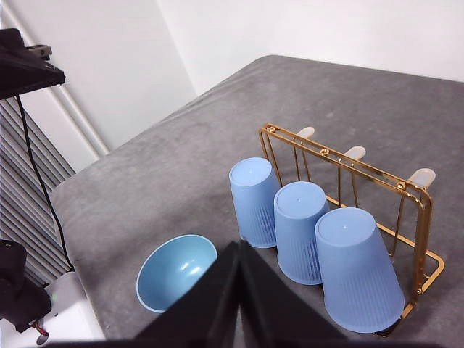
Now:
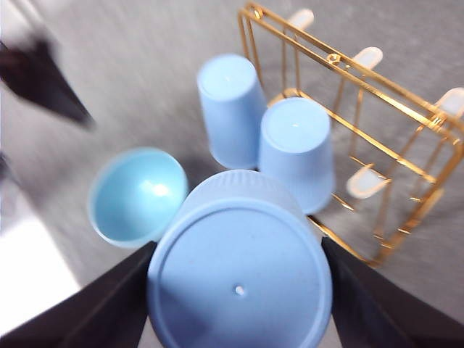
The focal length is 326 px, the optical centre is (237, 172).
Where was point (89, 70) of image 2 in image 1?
[145, 182]
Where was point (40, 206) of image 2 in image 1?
[94, 290]
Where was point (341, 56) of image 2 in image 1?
[330, 150]
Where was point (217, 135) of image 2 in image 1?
[244, 216]
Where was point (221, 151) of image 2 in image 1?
[247, 230]
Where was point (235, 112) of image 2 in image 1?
[257, 195]
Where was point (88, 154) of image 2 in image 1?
[138, 246]
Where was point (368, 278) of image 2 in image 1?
on the gripper
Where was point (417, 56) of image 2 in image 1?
[409, 159]
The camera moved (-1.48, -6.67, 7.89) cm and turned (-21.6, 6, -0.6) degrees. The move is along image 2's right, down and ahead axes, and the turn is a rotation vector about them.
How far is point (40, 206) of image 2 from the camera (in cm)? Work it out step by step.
Same point in image 1: (94, 290)
Lens distortion: small
Without the rotation = (94, 290) rotated by (21.6, -6, 0.6) degrees = (61, 163)
Disparity in y = 163 - 206 = -43 px
Pixels from centre = 163 - 172 = -9 px
Depth = (focal length * move down - pixels from centre * move ahead) / disparity = (326 * (-6.67) - (-9) * 7.89) / (-43) = (-2174.42 - (-71.01)) / (-43) = -2103.41 / (-43) = 48.9 cm
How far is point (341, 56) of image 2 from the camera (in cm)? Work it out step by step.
Same point in image 1: (330, 150)
Lens distortion: small
Without the rotation = (330, 150) rotated by (21.6, -6, 0.6) degrees = (302, 20)
Disparity in x = 302 - 341 = -39 px
Pixels from centre = 302 - 237 = 65 px
Depth = (focal length * move right - pixels from centre * move ahead) / disparity = (326 * (-1.48) - 65 * 7.89) / (-39) = (-482.48 - 512.85) / (-39) = -995.33 / (-39) = 25.5 cm
